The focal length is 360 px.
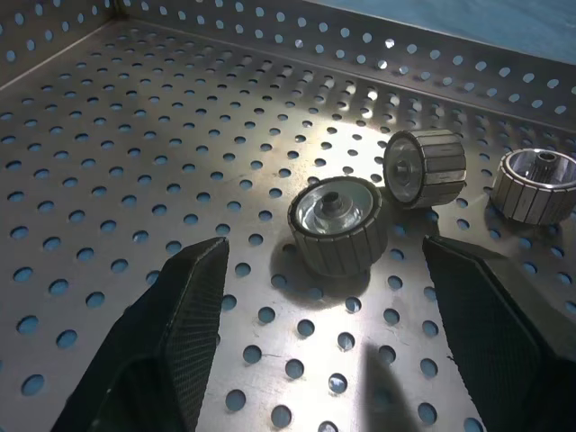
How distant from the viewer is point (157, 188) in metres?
0.169

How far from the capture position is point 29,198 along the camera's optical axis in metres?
0.158

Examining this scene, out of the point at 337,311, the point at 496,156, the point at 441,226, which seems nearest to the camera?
the point at 337,311

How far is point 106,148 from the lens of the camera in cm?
18.3

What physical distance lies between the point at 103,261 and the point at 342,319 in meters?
0.098

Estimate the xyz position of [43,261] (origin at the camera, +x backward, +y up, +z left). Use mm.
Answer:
(-138, -16, 97)

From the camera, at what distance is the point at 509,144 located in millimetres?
217

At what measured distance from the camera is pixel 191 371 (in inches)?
2.79

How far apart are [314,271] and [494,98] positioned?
0.607ft

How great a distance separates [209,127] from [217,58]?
0.250ft

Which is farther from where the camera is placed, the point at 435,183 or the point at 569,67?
the point at 569,67

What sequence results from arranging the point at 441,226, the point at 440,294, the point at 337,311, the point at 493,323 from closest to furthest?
the point at 493,323
the point at 440,294
the point at 337,311
the point at 441,226

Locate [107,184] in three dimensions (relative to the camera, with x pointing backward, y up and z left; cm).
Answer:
(-16.7, 1.8, 8.7)

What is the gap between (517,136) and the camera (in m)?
0.222

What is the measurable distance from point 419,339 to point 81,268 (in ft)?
0.440

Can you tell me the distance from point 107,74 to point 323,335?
0.216 metres

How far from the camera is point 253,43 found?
0.824 ft

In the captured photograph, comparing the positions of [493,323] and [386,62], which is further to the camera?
[386,62]

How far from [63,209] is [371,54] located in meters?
0.208

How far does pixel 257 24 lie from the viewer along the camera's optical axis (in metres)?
0.243

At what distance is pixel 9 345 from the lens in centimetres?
11.7

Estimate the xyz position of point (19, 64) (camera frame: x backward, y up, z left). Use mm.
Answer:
(-215, 98, 168)

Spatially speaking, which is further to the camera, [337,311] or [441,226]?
[441,226]
